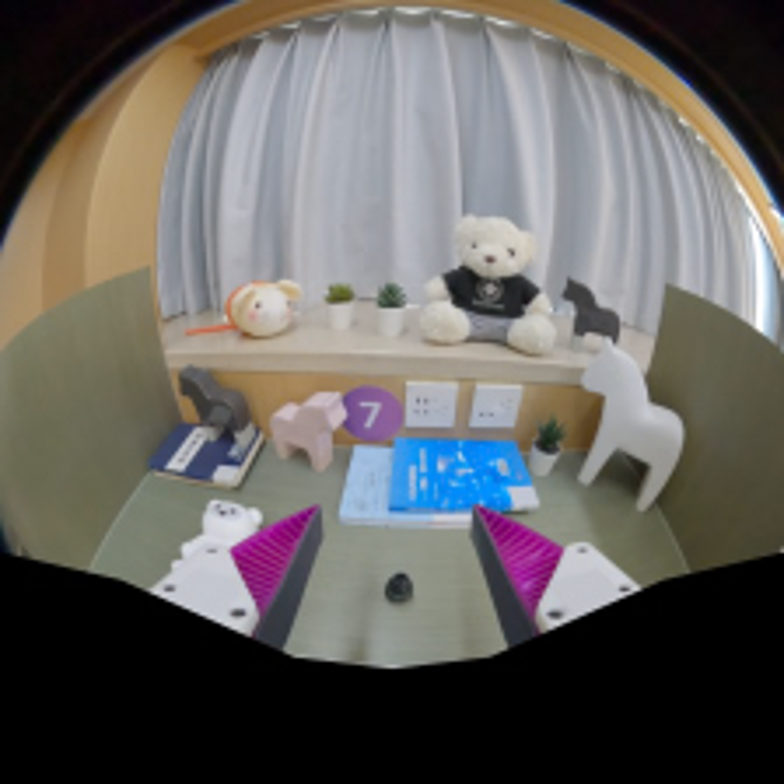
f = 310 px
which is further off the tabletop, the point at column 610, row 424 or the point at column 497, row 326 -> The point at column 497, row 326.
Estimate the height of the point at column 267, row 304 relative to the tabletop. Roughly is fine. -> 27 centimetres.
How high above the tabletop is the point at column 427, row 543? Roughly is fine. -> 0 centimetres.
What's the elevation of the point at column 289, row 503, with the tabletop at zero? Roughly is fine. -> 0 centimetres.
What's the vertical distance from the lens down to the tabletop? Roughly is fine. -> 38 centimetres.
